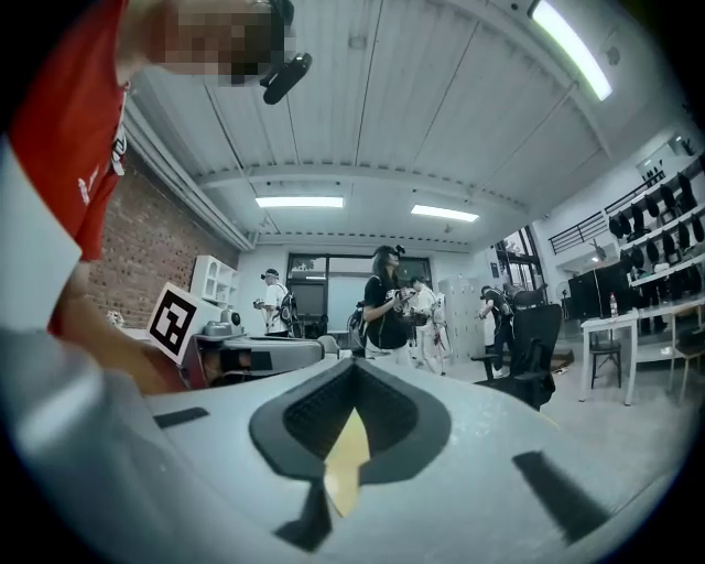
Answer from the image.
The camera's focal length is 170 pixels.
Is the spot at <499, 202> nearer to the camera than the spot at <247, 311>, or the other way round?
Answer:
spot at <499, 202>
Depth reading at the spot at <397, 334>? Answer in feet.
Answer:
3.6
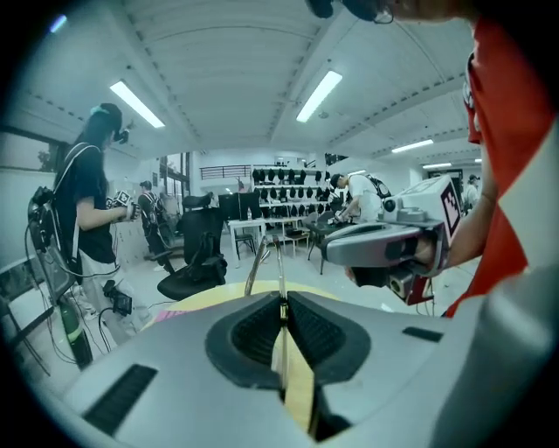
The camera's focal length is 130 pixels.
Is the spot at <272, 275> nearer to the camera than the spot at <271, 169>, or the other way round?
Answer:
spot at <272, 275>
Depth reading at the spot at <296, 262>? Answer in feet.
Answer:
7.7
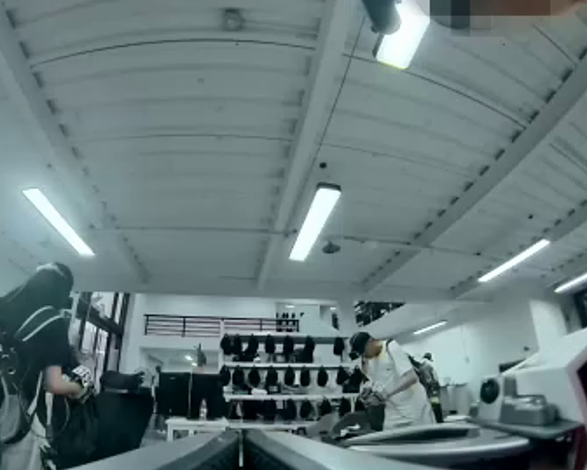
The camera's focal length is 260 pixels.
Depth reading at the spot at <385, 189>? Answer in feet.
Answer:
9.1
